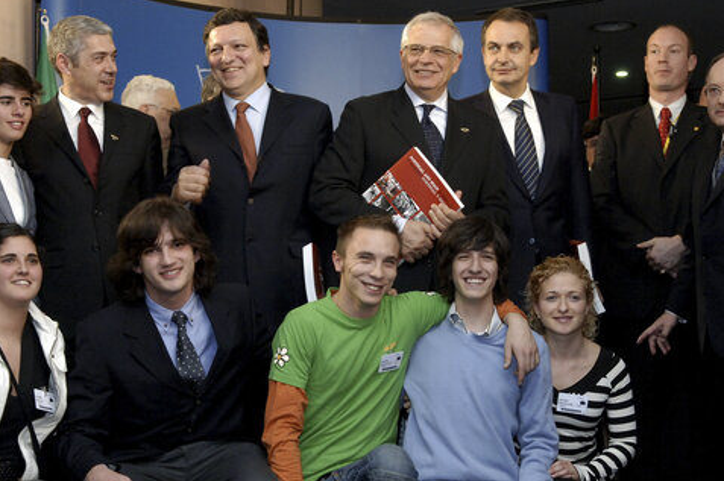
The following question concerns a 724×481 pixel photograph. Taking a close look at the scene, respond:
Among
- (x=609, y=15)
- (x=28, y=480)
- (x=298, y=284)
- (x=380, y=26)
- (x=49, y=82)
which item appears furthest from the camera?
(x=609, y=15)

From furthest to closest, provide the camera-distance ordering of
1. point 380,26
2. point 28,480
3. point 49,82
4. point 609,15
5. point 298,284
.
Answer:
point 609,15 → point 380,26 → point 49,82 → point 298,284 → point 28,480

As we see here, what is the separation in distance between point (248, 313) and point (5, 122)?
41.0 inches

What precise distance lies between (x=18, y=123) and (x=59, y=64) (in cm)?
42

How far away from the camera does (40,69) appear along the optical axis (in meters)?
5.26

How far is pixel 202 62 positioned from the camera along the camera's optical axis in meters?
5.84

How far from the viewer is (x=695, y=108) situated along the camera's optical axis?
419cm

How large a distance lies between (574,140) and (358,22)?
8.70 feet

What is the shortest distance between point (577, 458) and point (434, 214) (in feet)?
2.93

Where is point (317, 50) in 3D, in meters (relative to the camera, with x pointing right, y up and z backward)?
(-0.24, 1.05, -6.12)

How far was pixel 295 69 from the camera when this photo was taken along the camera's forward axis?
6105 millimetres

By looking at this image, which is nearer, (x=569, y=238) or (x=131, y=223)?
(x=131, y=223)

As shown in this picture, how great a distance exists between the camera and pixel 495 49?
152 inches

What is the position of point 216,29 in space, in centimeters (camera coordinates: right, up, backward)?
(-49, 70, -370)

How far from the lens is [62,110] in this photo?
381 cm

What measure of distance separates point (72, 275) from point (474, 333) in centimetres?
133

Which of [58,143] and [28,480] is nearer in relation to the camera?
[28,480]

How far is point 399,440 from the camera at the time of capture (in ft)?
10.8

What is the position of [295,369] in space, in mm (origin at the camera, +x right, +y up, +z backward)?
(-188, -364, -3076)

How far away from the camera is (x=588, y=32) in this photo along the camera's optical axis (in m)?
9.89

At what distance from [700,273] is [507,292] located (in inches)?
29.4

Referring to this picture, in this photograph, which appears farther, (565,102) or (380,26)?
(380,26)

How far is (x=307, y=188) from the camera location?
359 cm
